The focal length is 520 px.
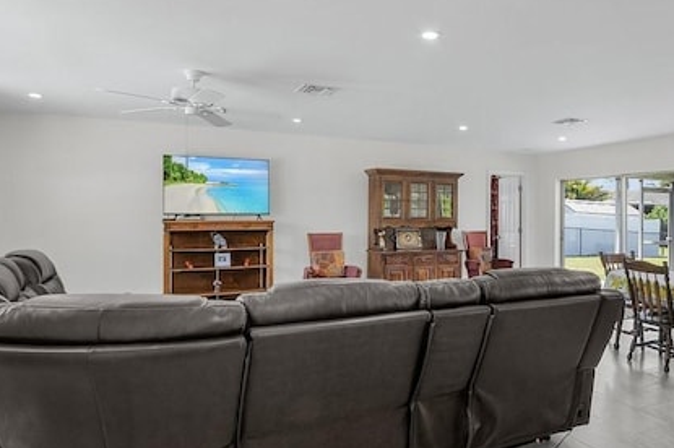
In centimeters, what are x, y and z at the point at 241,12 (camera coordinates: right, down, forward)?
(-51, -116, 293)

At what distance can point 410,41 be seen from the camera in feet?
10.6

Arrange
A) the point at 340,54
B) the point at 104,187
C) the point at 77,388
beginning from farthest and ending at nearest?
the point at 104,187
the point at 340,54
the point at 77,388

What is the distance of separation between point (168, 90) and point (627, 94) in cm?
405

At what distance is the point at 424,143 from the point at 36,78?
4.90 m

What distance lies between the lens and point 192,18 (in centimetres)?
306

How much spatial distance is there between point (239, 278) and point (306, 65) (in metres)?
3.76

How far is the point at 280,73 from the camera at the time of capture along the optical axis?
13.6ft

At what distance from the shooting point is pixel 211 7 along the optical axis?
9.45 feet

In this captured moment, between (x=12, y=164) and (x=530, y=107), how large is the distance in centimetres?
554

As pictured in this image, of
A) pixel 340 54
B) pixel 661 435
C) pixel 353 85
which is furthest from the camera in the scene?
pixel 353 85

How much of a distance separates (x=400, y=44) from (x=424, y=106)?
185 cm

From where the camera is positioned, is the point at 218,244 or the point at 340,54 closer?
the point at 340,54

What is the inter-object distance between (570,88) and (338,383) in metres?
3.39

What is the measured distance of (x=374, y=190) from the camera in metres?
7.44

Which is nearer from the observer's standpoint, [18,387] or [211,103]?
[18,387]

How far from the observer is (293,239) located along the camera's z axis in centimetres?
726

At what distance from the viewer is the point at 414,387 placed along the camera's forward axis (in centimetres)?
231

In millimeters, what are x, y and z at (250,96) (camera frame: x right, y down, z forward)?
(-770, -1184, 4972)

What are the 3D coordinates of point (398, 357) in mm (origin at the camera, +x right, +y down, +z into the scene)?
(268, 564, 2189)

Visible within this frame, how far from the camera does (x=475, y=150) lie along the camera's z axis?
8.26 meters

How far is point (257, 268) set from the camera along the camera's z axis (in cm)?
694

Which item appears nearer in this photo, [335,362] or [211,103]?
[335,362]
